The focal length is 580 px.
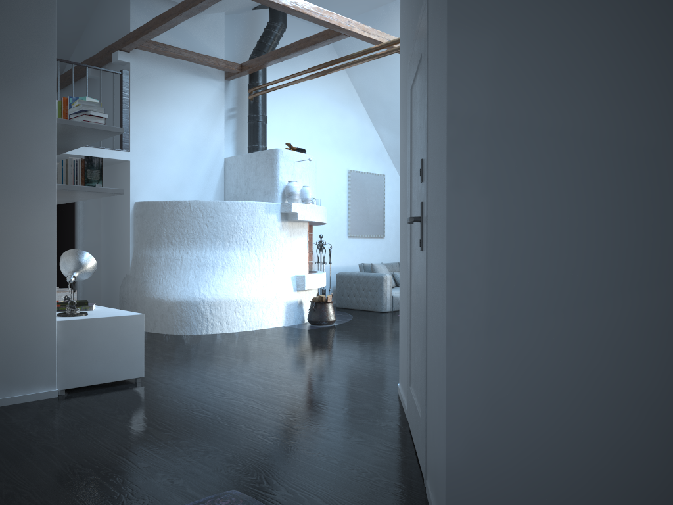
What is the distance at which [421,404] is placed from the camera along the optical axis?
8.46 feet

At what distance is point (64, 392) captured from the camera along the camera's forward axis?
3955 millimetres

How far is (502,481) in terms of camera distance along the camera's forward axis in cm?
172

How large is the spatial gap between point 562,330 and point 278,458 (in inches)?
65.1

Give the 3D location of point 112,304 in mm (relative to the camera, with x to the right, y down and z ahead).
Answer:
(-3013, 701, 7825)

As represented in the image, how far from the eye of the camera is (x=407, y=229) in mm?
3525

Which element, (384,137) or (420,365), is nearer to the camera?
(420,365)

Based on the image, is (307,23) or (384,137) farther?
(384,137)

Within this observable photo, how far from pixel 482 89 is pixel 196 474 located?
6.49 ft

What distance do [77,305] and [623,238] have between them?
4103 millimetres

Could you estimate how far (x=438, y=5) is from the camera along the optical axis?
2.07 m

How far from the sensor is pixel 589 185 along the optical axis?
154 cm

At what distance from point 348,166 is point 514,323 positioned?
888 cm

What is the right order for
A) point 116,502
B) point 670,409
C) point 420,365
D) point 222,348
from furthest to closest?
point 222,348
point 420,365
point 116,502
point 670,409

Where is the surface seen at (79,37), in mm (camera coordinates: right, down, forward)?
(-3789, -3168, 8605)

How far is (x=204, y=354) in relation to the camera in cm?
547

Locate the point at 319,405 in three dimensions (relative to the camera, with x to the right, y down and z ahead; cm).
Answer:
(-11, 97, 370)

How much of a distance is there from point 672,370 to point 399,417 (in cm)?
220

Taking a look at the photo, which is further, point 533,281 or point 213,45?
point 213,45

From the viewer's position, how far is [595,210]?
5.01 feet

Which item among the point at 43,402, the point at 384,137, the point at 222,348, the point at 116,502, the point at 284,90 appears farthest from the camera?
the point at 384,137

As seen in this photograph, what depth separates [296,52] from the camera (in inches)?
292

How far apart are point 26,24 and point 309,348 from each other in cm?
364
